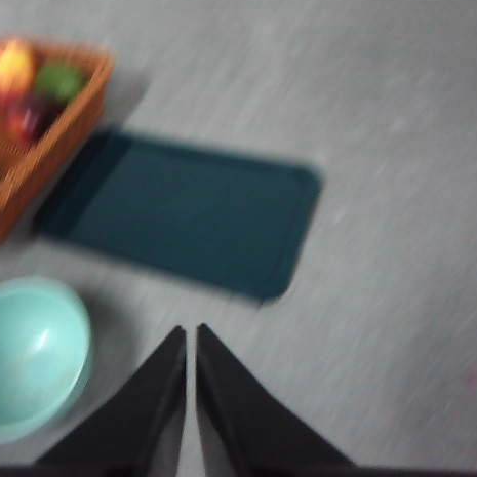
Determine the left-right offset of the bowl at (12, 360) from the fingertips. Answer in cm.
15.2 centimetres left to line up with the bowl at (12, 360).
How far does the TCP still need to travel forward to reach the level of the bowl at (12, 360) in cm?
Roughly 22.8 centimetres ahead of the tips.
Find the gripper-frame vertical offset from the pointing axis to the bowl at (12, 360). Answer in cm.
In the gripper frame, the vertical correction needed to align with the bowl at (12, 360) is 17.8 centimetres down.
